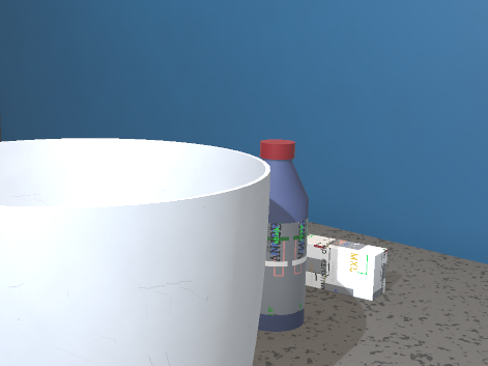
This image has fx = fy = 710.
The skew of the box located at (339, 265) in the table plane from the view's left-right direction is 33 degrees.
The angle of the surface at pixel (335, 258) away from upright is 0 degrees.
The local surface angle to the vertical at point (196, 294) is 3 degrees.
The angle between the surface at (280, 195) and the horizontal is 64 degrees.
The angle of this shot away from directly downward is 79 degrees.
